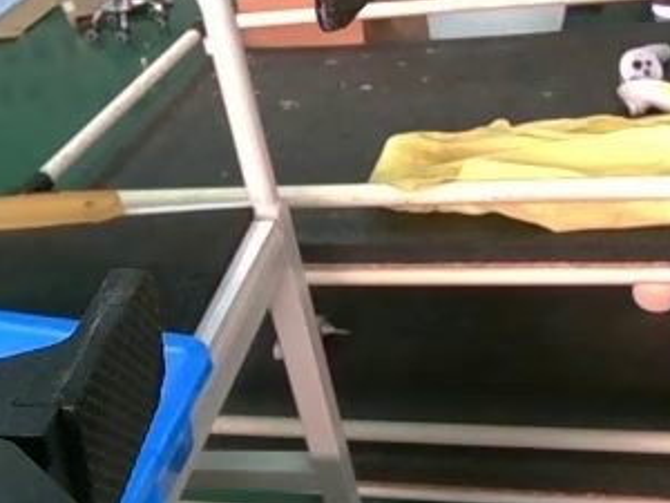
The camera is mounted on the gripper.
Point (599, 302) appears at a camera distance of 5.3 feet.
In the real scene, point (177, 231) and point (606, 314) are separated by 3.1 feet, point to point.
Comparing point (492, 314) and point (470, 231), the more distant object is point (492, 314).
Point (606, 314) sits 5.2 feet from the camera.
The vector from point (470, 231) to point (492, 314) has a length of 1.6 feet.
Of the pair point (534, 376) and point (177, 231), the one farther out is point (534, 376).
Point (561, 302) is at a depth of 5.3 feet.
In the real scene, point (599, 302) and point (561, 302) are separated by 0.2 feet, point to point.
